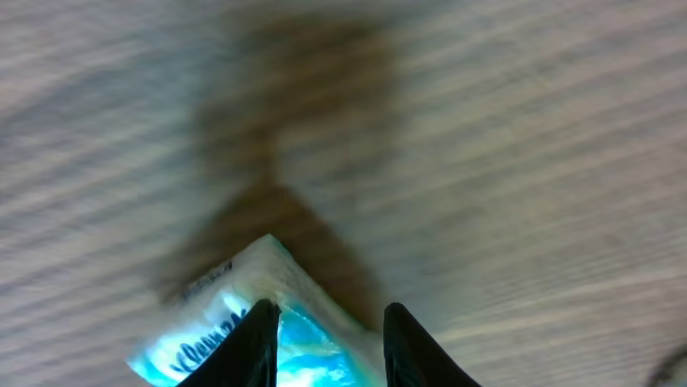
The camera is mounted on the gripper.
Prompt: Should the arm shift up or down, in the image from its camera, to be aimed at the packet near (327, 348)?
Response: It has to go down to point at the packet near (327, 348).

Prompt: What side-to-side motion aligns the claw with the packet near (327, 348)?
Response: Roughly 4 millimeters to the left.

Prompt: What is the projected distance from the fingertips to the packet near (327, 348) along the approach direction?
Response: The packet near (327, 348): 6 millimeters.

